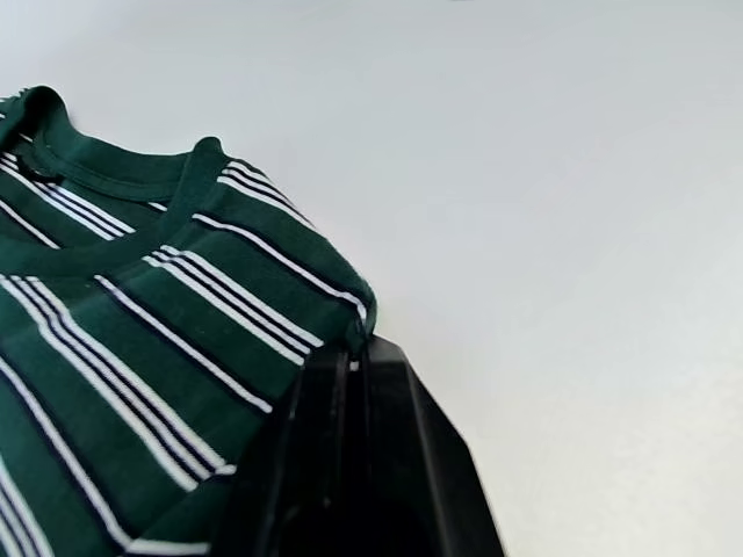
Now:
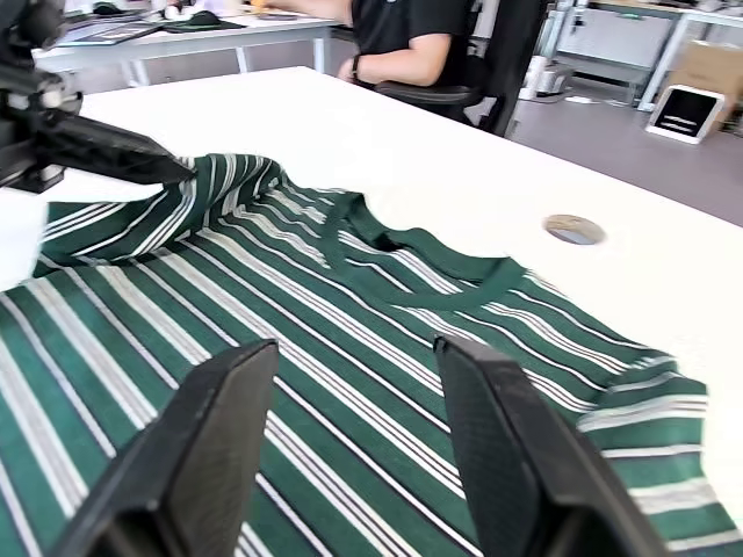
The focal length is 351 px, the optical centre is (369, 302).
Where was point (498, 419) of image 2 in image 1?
on the gripper
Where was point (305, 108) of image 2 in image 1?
out of view
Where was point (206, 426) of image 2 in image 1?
on the gripper
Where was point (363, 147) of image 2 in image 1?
out of view
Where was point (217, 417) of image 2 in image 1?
on the gripper
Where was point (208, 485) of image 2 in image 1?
on the gripper
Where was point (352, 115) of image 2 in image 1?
out of view
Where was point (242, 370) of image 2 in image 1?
on the gripper
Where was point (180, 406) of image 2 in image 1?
on the gripper
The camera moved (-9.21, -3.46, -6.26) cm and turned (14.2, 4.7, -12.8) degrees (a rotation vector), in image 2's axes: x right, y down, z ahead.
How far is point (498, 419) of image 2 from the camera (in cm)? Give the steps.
In image 1: it moves with the camera, so can't triangulate
Depth by eye ≈ 6.4 cm
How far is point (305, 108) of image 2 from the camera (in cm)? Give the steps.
In image 1: out of view, so can't triangulate
Depth by eye ≈ 54.9 cm
